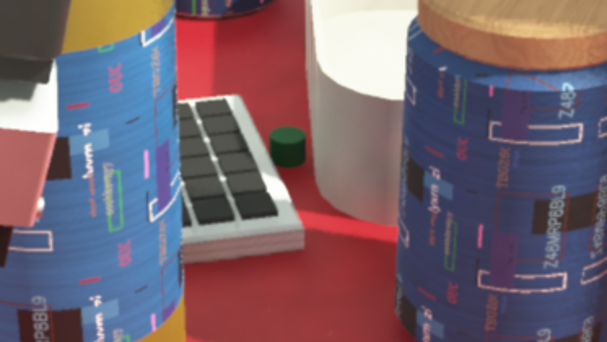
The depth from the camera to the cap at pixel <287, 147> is 68.7 cm.
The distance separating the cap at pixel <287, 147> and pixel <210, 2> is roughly 17.7 cm.
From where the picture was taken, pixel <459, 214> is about 52.2 cm away.
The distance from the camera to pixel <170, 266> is 50.9 cm.
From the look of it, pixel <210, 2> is 83.4 cm from the camera.
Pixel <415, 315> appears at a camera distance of 56.0 cm.
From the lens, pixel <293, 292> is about 60.2 cm away.
